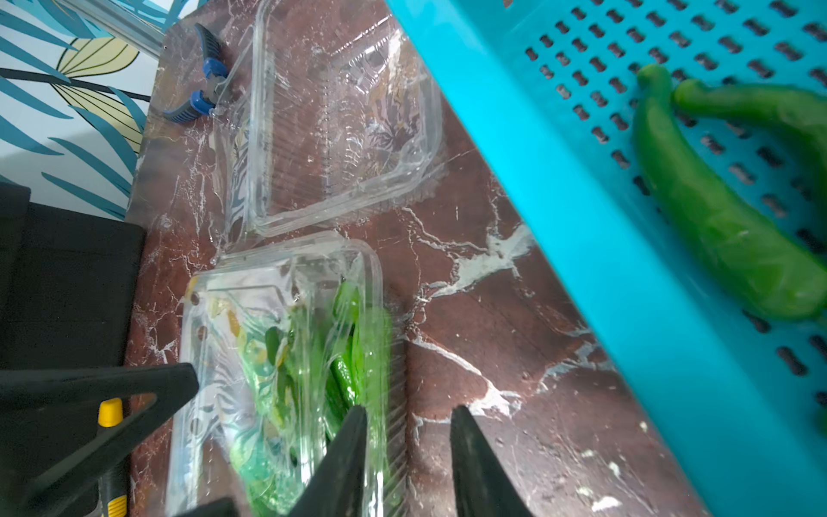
For alignment with the pepper seen at [687, 196], what lateral step should the arm take?
A) right by 0.105 meters
B) left by 0.105 meters
A
fingertips to the teal basket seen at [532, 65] under 0.35 meters?
A) Yes
B) No
A
How far across, left or right, is the container seen at [340, 104] from the jaws?
A) right by 0.056 meters
B) left by 0.056 meters
B
How far to go forward till I'm level with the pepper seen at [687, 196]?
A) 0.084 meters
B) 0.045 meters
B
Teleop check: in the wrist view, should I jog up or down to line up with the container seen at [340, 104], and how far?
A) down by 0.084 meters
B) up by 0.084 meters
B
In the wrist-mounted camera's frame, is an up or a down shift needed to point at the pepper seen at [687, 196]?
A) up
B) down
A
How far should the end effector advance along its axis to be level with the container seen at [340, 104]?
A) 0.446 meters
B) 0.203 meters
C) 0.976 meters
B
